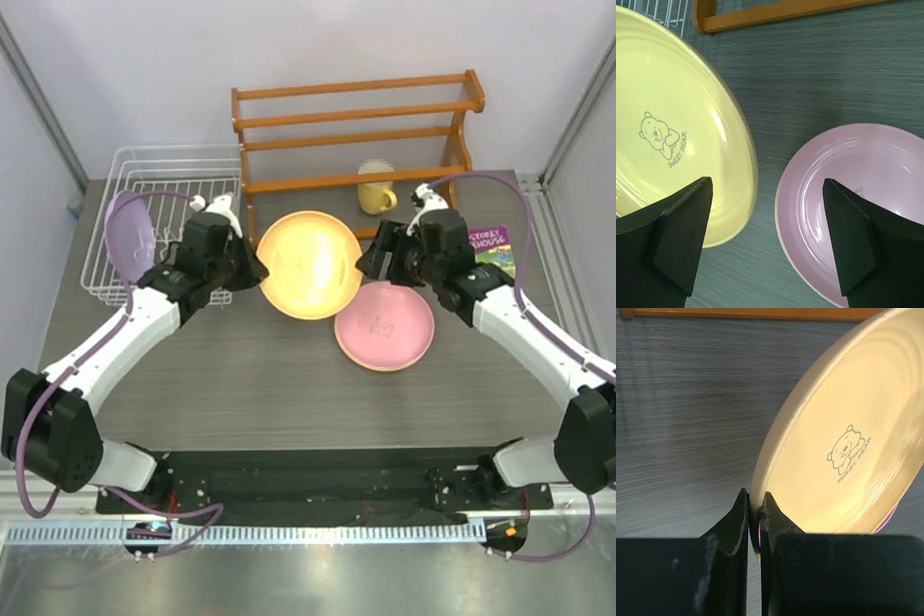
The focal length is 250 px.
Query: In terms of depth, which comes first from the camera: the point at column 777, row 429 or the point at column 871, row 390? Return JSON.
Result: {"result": "point at column 777, row 429"}
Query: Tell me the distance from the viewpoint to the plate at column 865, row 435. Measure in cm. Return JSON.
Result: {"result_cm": 19.4}
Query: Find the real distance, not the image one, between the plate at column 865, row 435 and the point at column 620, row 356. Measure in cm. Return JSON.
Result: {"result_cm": 25.8}
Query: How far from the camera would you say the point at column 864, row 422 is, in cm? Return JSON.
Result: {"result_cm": 18.4}
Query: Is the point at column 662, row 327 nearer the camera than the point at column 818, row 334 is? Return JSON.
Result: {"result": true}
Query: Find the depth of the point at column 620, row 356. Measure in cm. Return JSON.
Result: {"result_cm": 26.1}
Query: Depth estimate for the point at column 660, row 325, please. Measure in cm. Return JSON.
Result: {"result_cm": 27.8}
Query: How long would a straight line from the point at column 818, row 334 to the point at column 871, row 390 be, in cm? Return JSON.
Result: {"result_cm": 26.0}
